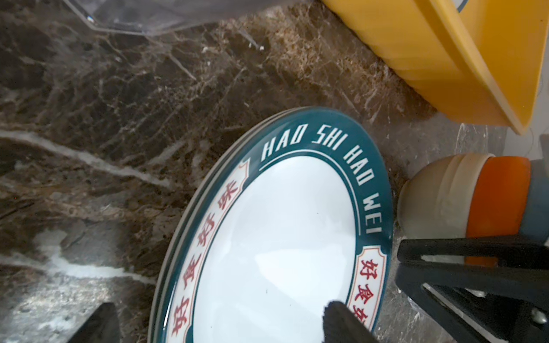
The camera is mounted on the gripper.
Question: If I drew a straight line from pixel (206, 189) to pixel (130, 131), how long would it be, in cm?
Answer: About 4.2 centimetres

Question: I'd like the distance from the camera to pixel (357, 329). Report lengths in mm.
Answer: About 87 millimetres

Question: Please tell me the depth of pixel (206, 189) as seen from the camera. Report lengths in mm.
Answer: About 118 millimetres

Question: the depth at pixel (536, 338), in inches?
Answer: About 7.2 inches

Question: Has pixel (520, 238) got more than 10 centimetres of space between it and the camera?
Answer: Yes

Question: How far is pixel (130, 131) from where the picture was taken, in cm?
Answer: About 11.7 centimetres

